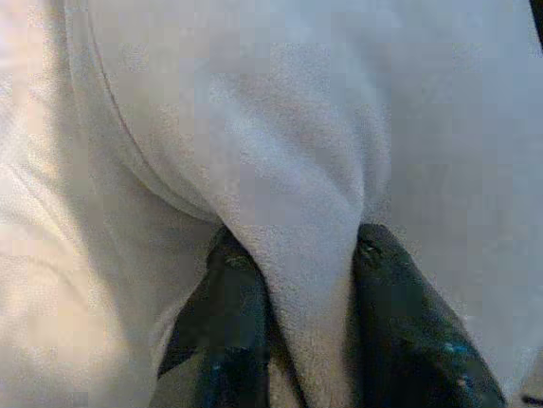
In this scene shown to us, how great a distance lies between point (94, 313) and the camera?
153mm

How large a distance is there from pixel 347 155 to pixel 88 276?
12.4cm

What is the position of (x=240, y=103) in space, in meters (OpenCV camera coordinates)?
(-0.006, -0.020, 0.077)

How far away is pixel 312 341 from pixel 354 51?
0.212 feet

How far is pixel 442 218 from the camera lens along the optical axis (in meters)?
0.104

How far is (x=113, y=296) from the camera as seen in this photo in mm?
157

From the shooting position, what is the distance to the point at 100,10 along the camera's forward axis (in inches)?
3.93

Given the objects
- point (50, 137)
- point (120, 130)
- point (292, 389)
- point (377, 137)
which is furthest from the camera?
point (50, 137)

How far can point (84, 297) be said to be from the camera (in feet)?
0.504

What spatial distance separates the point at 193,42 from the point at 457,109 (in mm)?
71

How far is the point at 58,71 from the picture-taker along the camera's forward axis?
0.647ft

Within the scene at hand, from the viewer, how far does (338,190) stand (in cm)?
7.8

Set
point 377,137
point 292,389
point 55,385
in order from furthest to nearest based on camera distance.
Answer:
point 55,385
point 377,137
point 292,389

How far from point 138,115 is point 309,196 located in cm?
4.7

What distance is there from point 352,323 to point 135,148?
0.256 ft

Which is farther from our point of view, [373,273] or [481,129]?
[481,129]

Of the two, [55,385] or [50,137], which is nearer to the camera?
[55,385]

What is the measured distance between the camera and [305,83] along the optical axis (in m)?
0.079

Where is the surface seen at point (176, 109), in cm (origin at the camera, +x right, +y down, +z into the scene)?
(-1.9, -1.9, 7.9)

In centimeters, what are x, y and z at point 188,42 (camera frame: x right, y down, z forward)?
(-1.8, -3.4, 8.2)

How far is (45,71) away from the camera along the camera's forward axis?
0.640 feet

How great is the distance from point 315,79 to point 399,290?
45mm

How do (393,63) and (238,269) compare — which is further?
(393,63)
